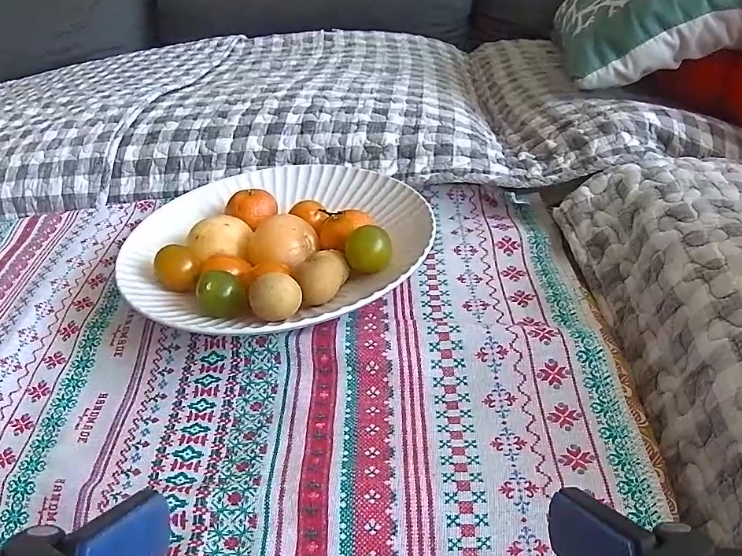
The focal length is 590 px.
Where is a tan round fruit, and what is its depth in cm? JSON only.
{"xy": [274, 294], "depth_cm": 30.3}
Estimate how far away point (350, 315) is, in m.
0.35
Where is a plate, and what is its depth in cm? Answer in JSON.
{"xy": [339, 187], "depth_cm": 43.9}
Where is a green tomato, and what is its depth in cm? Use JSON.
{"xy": [370, 251], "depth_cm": 34.3}
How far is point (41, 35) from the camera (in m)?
0.87
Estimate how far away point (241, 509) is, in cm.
26.1
